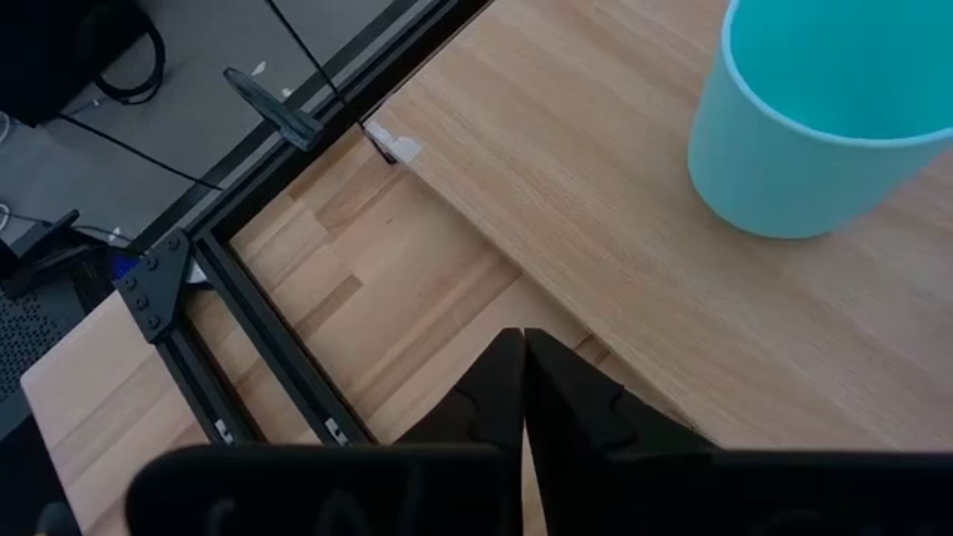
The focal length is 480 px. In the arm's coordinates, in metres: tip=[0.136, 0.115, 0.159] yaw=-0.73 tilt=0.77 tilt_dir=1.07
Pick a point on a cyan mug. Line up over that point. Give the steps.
Cyan mug: pixel (825, 116)
Spot straight below the gripper: (560, 415)
Gap right in the image ~ 0.130 m
Gap up in the image ~ 0.126 m
Image right, in the arm's axes = (cos(yaw), sin(yaw)) = (cos(-0.73), sin(-0.73)) = (0.745, -0.667)
Image up, in the arm's axes = (-sin(yaw), cos(yaw)) = (0.667, 0.745)
Move = gap right * image right + gap up * image up = 0.130 * (0.745, -0.667) + 0.126 * (0.667, 0.745) = (0.181, 0.007) m
Goal = tip + move = (0.136, 0.115) + (0.181, 0.007) = (0.317, 0.122) m
Length of the move = sqrt(0.181**2 + 0.007**2) = 0.181 m
Lined up before the move (within 0.02 m)? 0.181 >= 0.02, so no
